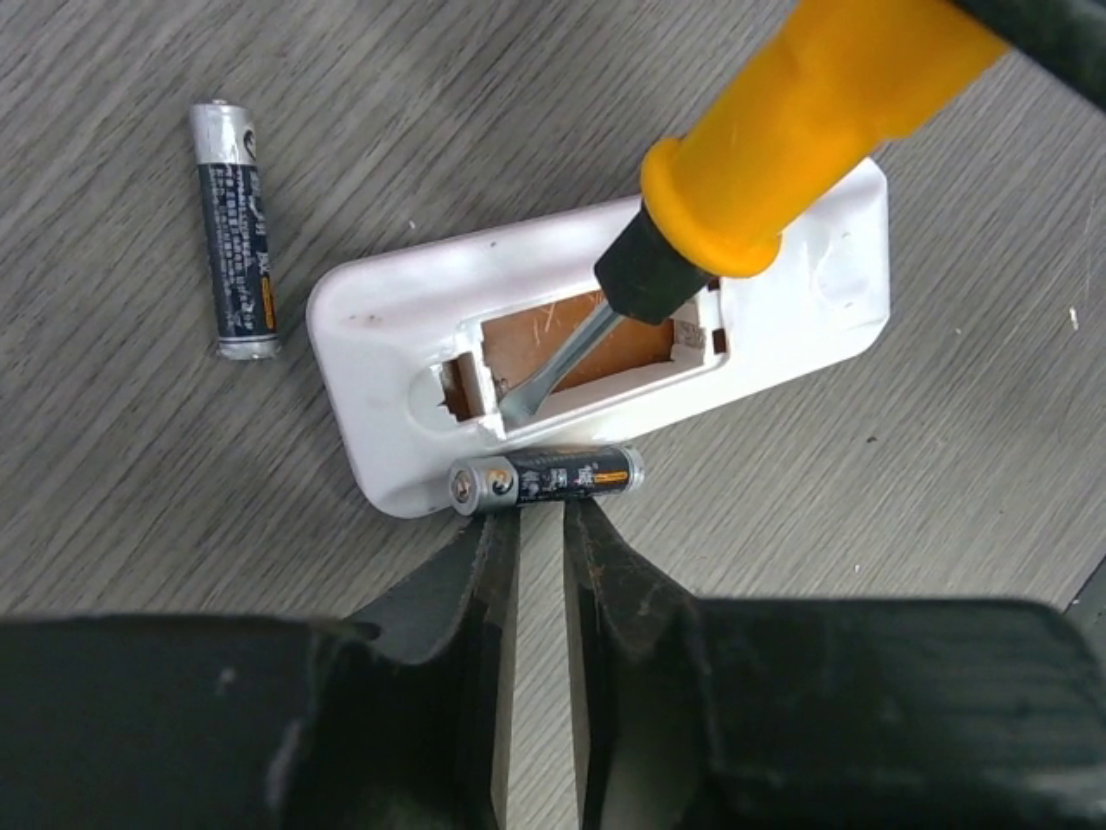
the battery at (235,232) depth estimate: 11.5 centimeters
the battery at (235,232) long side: 4.3 centimeters
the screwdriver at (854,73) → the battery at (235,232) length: 10.0 centimeters
